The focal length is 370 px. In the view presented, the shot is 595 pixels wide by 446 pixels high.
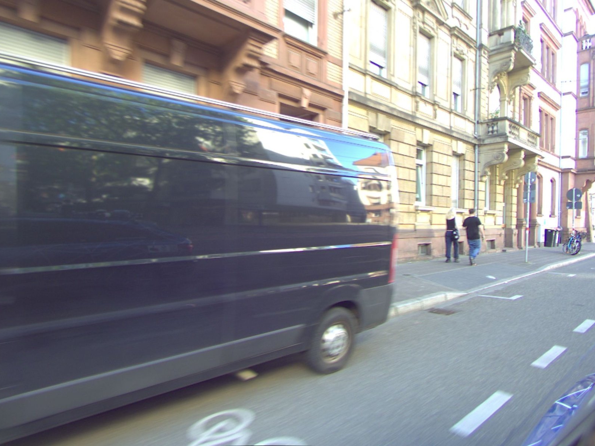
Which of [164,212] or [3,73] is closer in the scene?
[3,73]

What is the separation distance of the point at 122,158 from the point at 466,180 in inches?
601

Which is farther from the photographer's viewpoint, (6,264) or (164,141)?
(164,141)

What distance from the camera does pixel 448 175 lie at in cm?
1413

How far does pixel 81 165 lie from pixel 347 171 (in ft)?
7.97

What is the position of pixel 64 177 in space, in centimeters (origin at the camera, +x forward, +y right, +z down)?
(206, -136, -26)

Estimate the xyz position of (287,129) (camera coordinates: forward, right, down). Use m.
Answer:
(3.18, -0.09, -0.77)

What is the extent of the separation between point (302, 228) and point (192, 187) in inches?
42.8

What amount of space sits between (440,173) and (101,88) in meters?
13.4

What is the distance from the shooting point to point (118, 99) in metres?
2.29

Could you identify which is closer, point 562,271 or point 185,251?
point 185,251

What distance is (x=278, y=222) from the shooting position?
125 inches

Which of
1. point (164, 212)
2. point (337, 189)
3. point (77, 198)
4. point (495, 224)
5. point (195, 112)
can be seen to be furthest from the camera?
point (495, 224)

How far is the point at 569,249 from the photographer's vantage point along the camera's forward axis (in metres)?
18.1

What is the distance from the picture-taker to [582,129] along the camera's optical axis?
26.4 meters

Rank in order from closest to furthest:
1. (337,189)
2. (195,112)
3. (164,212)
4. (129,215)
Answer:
1. (129,215)
2. (164,212)
3. (195,112)
4. (337,189)

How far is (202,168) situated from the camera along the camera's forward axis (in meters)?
2.68

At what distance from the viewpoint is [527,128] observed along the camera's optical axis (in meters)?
17.0

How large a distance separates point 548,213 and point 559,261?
37.9 ft

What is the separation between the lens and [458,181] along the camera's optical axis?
607 inches

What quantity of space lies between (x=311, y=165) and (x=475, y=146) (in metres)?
14.7

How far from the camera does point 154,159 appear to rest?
7.99 ft

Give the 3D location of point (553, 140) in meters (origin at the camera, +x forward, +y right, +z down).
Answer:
(24.86, 16.27, -5.07)
